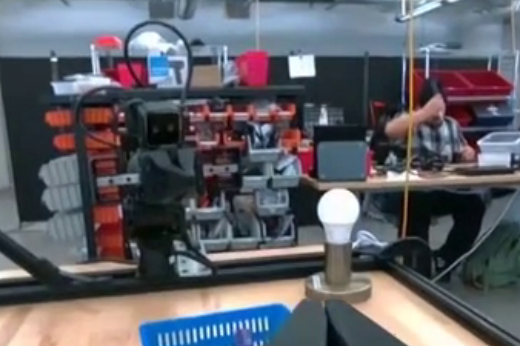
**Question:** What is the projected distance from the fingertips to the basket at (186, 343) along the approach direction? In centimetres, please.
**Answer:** 33.8 cm

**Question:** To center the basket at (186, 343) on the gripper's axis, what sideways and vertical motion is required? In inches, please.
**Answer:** 3.9 in to the left, 9.0 in down

